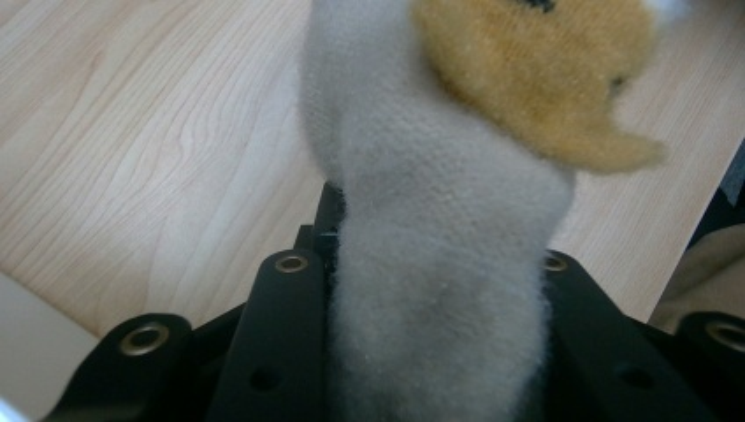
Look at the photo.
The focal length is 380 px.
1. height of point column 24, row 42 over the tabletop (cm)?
Measured up from the tabletop, point column 24, row 42 is at 0.0 centimeters.
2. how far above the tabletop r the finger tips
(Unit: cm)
The fingertips are 11.2 centimeters off the tabletop.
